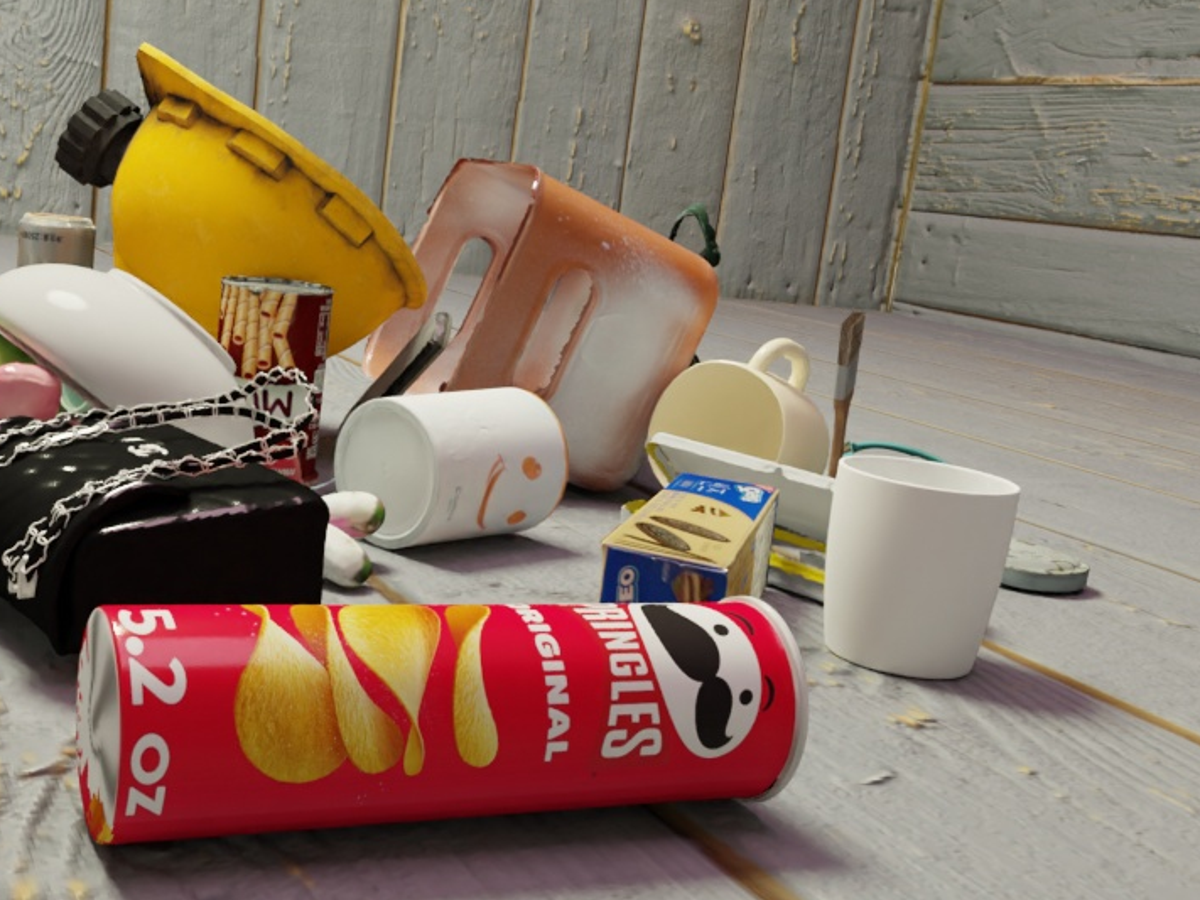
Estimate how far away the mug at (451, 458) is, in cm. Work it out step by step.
Opposite edges: (335, 481), (567, 448)
Real span parallel to the image plane ≈ 12.8 cm
Apparent span = √((567 − 335)² + (481 − 448)²) = 234 px
Focal length ≈ 1550 px
Distance from the camera = focal length × real span / apparent span = 1550 × 12.8 / 234 = 84.8 cm
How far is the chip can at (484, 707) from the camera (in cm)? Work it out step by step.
Opposite edges: (79, 725), (807, 721)
Real span parallel to the image plane ≈ 22.7 cm
Apparent span = √((807 − 79)² + (725 − 721)²) = 728 px
Distance from the camera = focal length × real span / apparent span = 1550 × 22.7 / 728 = 48.3 cm
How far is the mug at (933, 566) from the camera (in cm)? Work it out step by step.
Opposite edges: (920, 459), (922, 679)
Real span parallel to the image plane ≈ 10.5 cm
Apparent span = √((922 − 920)² + (679 − 459)²) = 220 px
Distance from the camera = focal length × real span / apparent span = 1550 × 10.5 / 220 = 74.0 cm
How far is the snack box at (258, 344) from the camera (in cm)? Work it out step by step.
Opposite edges: (320, 285), (304, 478)
Real span parallel to the image plane ≈ 11.8 cm
Apparent span = √((320 − 304)² + (478 − 285)²) = 194 px
Distance from the camera = focal length × real span / apparent span = 1550 × 11.8 / 194 = 94.3 cm
